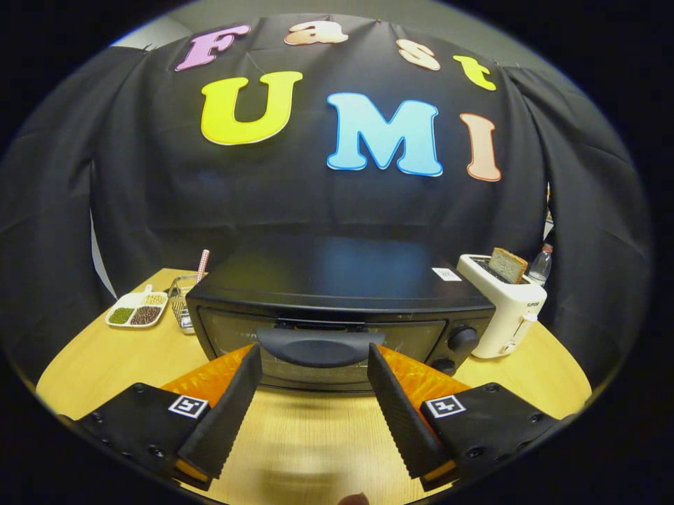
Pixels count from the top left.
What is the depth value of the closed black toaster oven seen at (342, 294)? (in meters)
0.212 m

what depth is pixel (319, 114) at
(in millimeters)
532 mm

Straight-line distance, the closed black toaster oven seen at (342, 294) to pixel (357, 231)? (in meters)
0.465 m

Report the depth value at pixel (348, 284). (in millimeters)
234 mm

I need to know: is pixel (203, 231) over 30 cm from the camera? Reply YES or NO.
YES

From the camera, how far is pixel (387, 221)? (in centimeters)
66.2 cm

